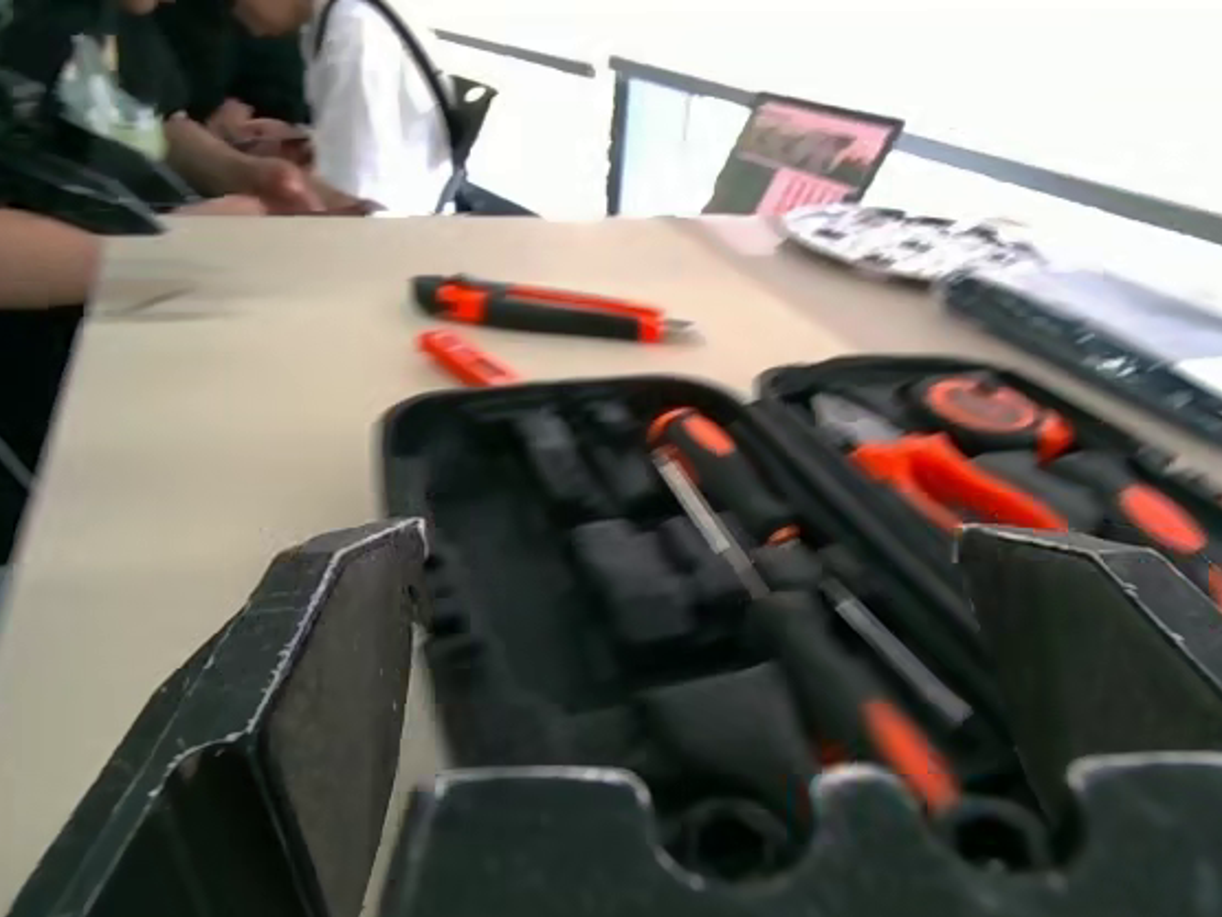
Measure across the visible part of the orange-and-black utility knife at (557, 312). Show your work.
Real size ≈ 15.2 cm
Endpoints: (412, 292), (686, 330)
Size in the image = √((686 - 412)² + (330 - 292)²) = 277 px
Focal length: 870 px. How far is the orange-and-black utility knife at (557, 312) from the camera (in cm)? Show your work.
Distance = focal length · real size / size in the image = 870 · 15.2 / 277 = 47.7 cm
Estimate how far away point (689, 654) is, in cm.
23.8
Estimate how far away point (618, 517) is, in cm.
29.4
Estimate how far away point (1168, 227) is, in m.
0.81
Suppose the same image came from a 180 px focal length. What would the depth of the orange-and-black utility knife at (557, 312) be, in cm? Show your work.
Distance = focal length · real size / size in the image = 180 · 15.2 / 277 = 9.9 cm
